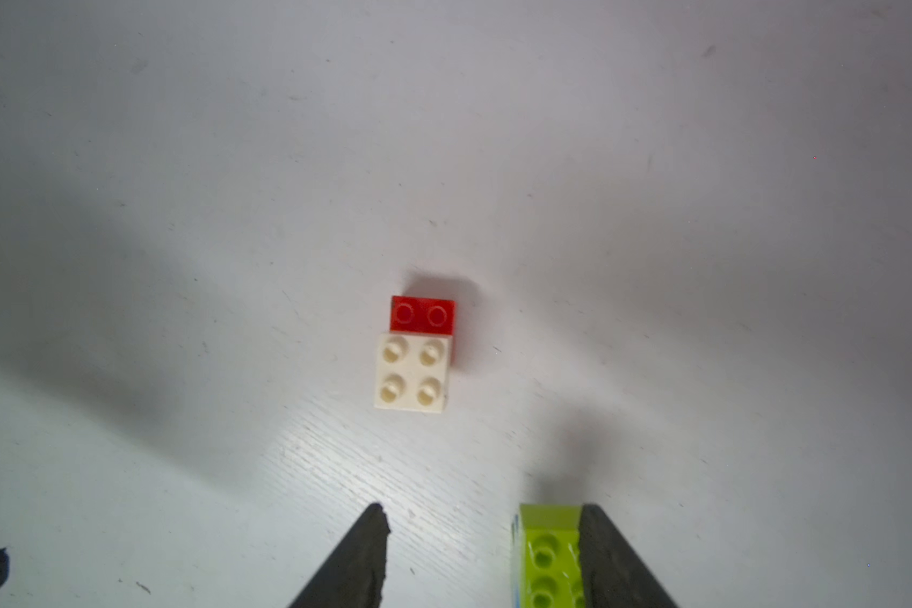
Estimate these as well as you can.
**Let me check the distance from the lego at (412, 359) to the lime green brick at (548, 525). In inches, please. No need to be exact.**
approximately 3 in

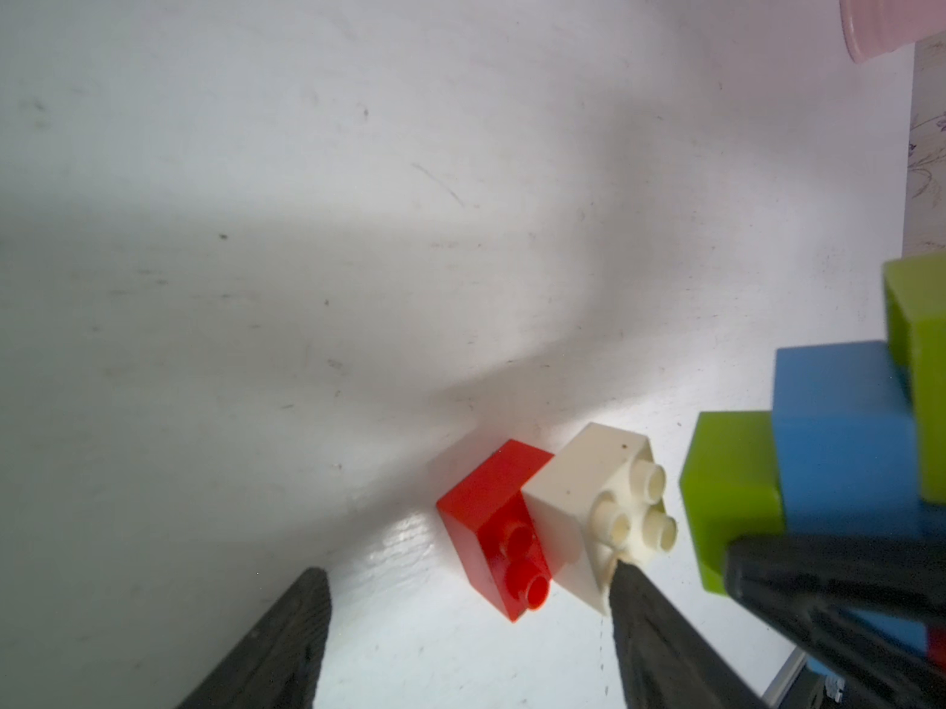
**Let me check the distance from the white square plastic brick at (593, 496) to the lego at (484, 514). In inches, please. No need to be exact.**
approximately 1 in

